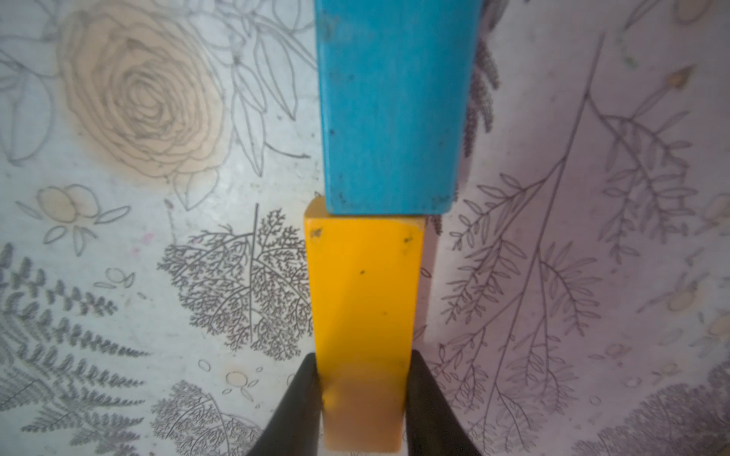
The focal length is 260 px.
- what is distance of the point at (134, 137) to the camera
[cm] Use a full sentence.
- The distance between the lens and the point at (134, 137) is 6.7 centimeters.
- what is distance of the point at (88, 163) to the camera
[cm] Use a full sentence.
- The distance between the lens and the point at (88, 163) is 7.0 centimeters.
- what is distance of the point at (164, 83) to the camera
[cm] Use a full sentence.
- The distance between the lens and the point at (164, 83) is 6.2 centimeters.
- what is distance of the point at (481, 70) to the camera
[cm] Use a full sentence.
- The distance between the lens and the point at (481, 70) is 6.1 centimeters.
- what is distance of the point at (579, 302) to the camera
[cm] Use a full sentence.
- The distance between the lens and the point at (579, 302) is 9.0 centimeters.
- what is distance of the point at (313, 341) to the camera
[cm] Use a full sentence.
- The distance between the lens and the point at (313, 341) is 9.8 centimeters.
